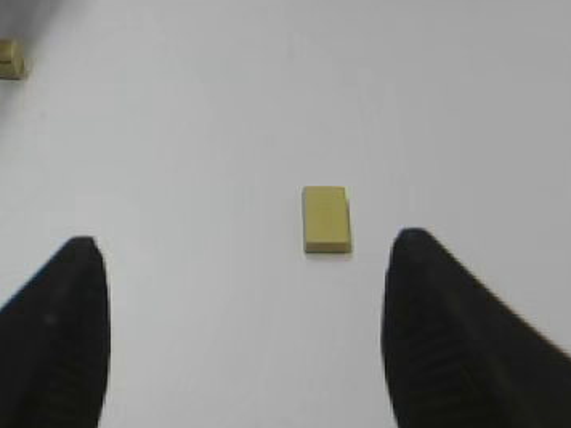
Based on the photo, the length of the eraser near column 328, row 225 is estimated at 33 millimetres.
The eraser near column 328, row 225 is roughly 22 millimetres across.
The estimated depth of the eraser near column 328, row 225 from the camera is 375 millimetres.
